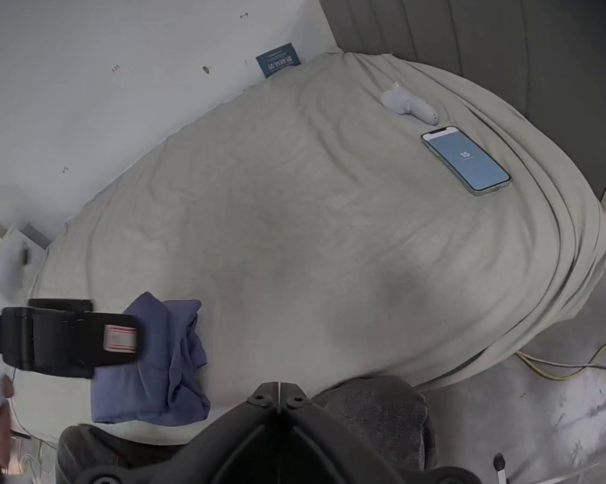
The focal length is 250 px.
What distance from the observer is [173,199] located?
517 mm

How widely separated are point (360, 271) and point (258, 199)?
0.213 m

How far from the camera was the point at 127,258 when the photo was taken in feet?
1.497

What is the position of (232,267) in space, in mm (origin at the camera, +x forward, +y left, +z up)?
(330, 95, -34)

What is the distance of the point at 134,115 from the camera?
3.142 ft

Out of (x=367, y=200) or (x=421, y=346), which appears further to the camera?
(x=367, y=200)

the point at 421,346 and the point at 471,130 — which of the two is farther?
the point at 471,130

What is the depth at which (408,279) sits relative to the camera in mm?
238

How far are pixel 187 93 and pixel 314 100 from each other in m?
0.793

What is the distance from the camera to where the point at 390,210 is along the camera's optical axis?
295 mm

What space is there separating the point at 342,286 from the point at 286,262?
0.079 metres

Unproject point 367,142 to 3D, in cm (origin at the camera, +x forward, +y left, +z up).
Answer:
(38.7, -10.7, 16.4)

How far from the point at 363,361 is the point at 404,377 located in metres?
0.052

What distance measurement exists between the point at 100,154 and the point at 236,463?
1.531 meters

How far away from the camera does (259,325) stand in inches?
10.68

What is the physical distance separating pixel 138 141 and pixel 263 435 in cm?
141.6

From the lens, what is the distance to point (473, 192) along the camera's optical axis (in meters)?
0.267

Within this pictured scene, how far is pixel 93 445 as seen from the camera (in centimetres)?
22.6

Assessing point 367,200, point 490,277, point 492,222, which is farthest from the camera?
point 367,200

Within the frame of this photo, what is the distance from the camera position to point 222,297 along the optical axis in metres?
0.310

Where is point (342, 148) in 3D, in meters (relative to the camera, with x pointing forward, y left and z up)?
(0.398, -0.066, 0.154)

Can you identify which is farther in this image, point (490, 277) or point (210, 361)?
point (210, 361)

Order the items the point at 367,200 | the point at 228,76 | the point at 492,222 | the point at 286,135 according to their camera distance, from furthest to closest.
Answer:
the point at 228,76 > the point at 286,135 > the point at 367,200 > the point at 492,222
